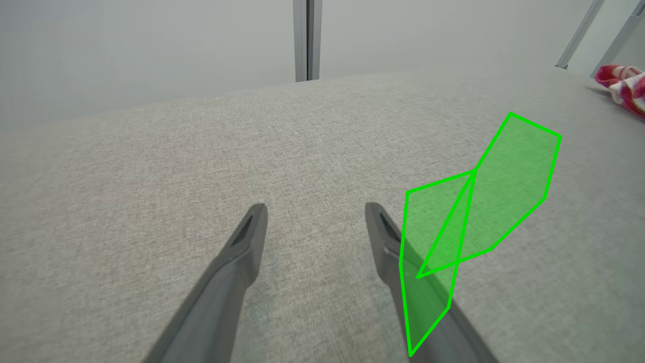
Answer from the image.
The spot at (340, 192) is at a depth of 150 millimetres.
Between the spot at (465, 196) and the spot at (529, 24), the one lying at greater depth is the spot at (529, 24).
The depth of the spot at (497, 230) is 133 millimetres.
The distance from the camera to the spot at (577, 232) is 136 millimetres.
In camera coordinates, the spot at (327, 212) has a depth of 139 millimetres.
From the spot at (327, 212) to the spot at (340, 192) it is 17 millimetres.
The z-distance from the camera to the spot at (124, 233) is 127 millimetres.
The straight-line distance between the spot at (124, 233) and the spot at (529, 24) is 1049 millimetres.
